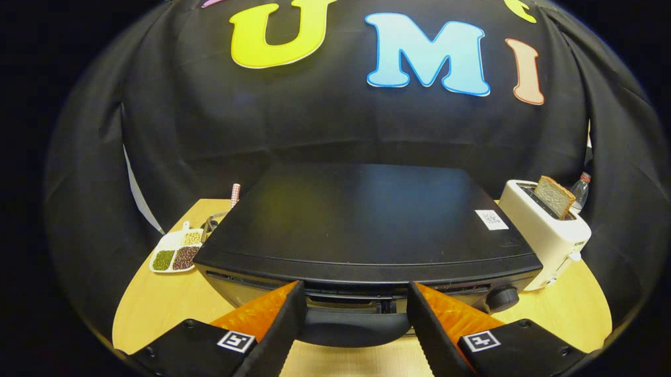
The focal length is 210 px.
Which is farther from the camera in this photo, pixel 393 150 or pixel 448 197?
pixel 393 150

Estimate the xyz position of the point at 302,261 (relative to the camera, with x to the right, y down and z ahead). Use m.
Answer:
(-0.026, 0.063, 0.151)

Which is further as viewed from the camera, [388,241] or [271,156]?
[271,156]

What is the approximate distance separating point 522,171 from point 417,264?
2.446 feet

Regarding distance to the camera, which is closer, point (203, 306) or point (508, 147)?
point (203, 306)

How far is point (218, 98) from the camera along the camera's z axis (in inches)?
19.03

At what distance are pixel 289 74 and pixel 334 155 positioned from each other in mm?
286

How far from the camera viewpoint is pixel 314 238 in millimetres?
177

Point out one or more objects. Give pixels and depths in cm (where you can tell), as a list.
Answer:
- round knob (502,298): 12.0 cm
- black toaster oven (364,223): 19.2 cm
- white pop-up toaster (546,230)
- white divided tray (176,250)
- clear bottle (582,188)
- small white sticker (492,219): 18.0 cm

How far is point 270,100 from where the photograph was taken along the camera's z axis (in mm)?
498

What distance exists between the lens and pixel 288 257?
0.512ft

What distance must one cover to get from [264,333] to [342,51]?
1.975ft

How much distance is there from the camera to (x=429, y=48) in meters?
0.403

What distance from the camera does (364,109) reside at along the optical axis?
1.666 ft

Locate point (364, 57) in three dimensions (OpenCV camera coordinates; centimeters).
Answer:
(6.1, -38.6, 44.0)

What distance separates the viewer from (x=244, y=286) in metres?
0.148

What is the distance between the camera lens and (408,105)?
495 millimetres

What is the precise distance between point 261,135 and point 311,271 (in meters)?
0.500
